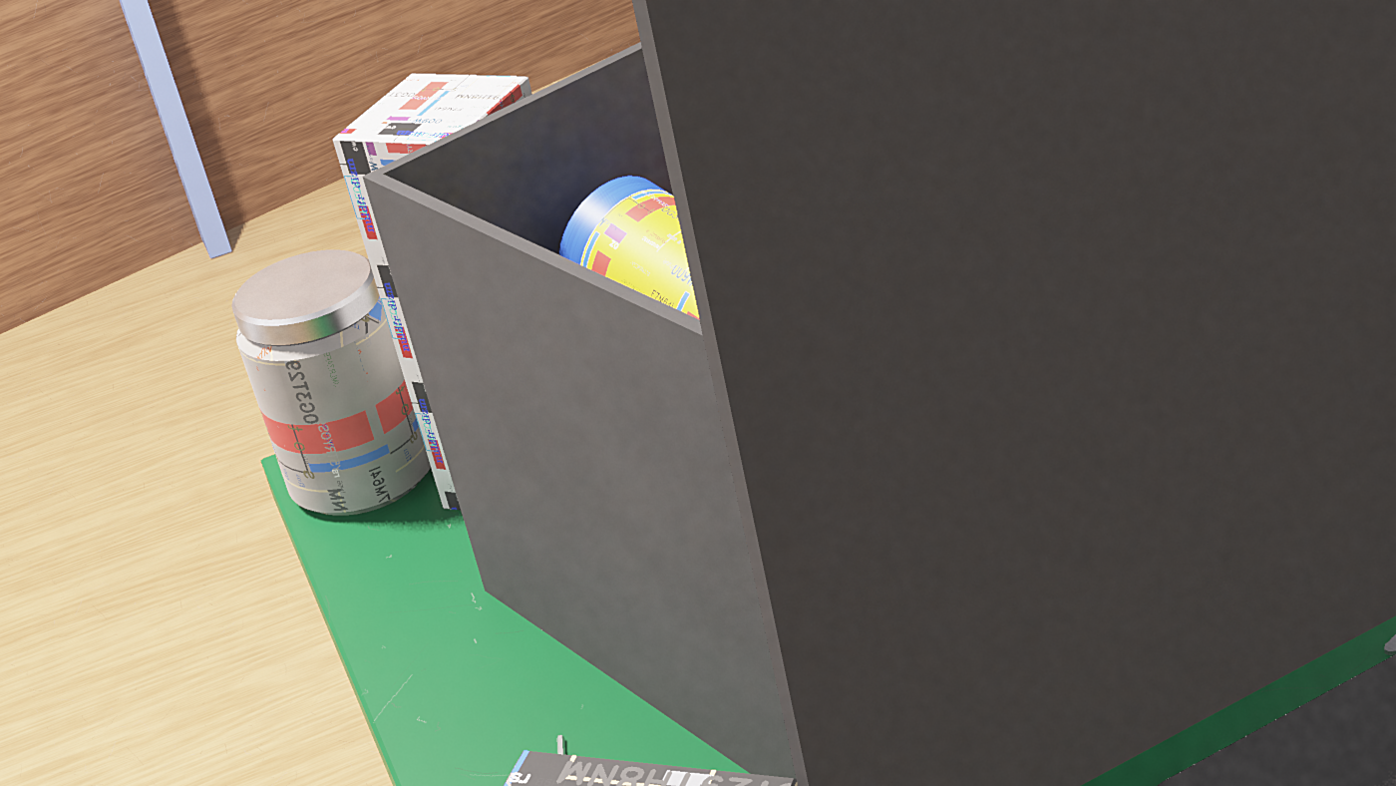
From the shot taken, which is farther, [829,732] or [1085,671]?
[1085,671]

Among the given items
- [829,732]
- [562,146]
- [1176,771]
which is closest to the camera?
[829,732]

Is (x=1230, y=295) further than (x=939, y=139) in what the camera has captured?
Yes

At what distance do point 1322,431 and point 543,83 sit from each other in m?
3.029

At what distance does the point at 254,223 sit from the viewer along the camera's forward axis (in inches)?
130.84

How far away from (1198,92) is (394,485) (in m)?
0.603

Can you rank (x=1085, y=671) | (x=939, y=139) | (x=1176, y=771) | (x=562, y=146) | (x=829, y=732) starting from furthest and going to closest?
(x=562, y=146)
(x=1176, y=771)
(x=1085, y=671)
(x=829, y=732)
(x=939, y=139)

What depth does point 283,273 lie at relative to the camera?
3.473ft

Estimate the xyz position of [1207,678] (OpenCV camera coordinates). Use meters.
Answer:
(0.156, 0.088, 0.649)

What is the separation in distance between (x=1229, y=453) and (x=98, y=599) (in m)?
2.090

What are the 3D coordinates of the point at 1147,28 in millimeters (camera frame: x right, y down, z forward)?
(114, -92, 536)

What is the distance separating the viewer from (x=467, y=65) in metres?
3.476

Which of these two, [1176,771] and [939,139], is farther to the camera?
[1176,771]

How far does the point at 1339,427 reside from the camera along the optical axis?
0.631 metres

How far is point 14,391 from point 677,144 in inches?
105.72

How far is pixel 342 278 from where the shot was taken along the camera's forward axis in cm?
104.2

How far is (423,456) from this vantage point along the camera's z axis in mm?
1083

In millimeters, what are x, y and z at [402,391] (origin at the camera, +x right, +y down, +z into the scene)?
(-148, -1, 1061)

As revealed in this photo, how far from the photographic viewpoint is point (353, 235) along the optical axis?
3221 mm

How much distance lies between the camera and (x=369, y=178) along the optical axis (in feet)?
2.900

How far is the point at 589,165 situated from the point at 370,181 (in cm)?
11.3

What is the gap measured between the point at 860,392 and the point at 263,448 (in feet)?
7.460

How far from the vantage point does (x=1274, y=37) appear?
21.94 inches
